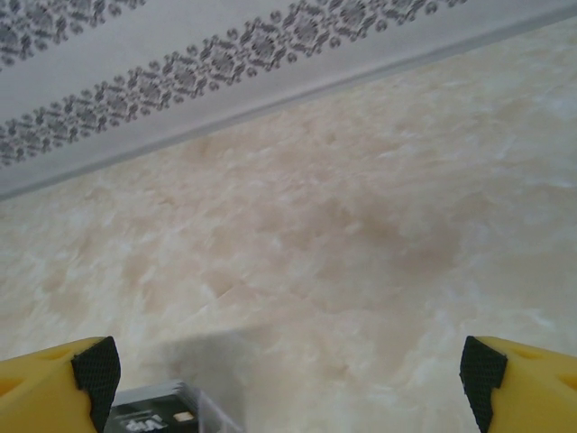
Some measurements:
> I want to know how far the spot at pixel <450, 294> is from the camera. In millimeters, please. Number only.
275
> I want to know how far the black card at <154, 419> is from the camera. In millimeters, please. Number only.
242
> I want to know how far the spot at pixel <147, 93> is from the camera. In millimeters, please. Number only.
512
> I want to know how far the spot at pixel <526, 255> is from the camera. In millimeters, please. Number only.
270
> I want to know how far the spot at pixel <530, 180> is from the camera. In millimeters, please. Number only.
303
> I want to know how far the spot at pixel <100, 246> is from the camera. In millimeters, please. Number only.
462
